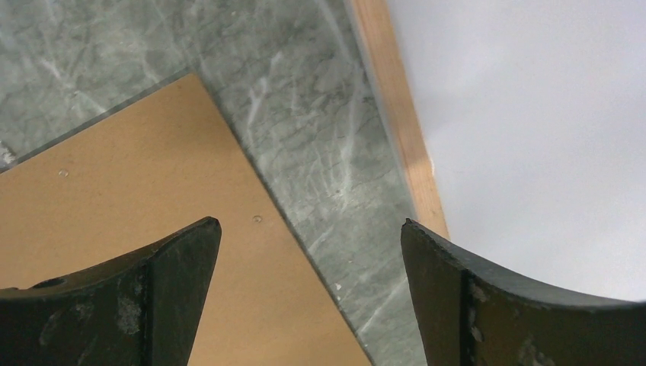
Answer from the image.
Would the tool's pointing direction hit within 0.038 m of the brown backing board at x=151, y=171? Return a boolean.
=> False
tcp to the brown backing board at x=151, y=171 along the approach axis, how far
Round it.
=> 0.04 m
